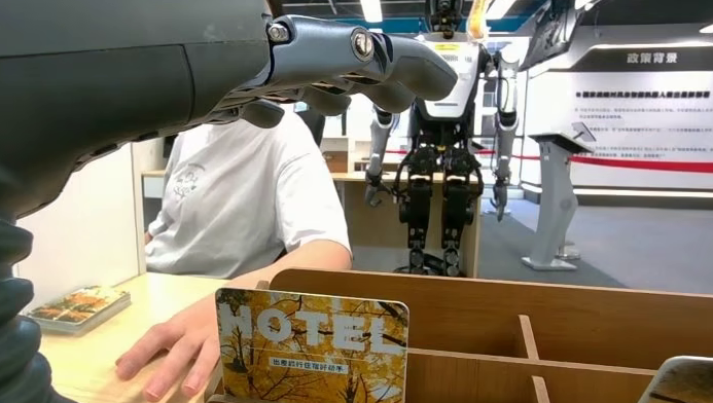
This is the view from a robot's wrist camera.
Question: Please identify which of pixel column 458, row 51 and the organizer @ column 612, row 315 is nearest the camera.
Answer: organizer @ column 612, row 315

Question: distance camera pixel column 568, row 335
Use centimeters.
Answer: 16.7

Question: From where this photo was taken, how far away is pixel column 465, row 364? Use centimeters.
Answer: 14.5

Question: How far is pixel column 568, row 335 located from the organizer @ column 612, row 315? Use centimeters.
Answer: 1.7

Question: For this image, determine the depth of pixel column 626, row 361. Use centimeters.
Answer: 16.4

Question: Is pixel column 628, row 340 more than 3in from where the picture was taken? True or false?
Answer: true

